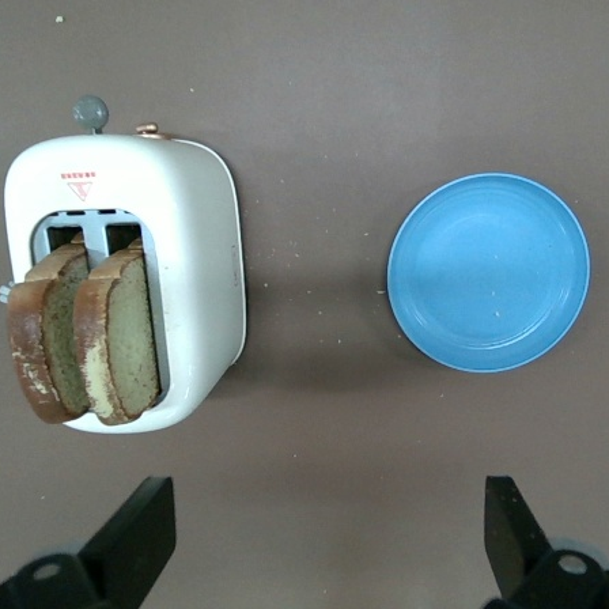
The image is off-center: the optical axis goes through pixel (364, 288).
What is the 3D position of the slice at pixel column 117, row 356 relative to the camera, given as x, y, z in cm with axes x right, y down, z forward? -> (-15.5, 4.3, 32.8)
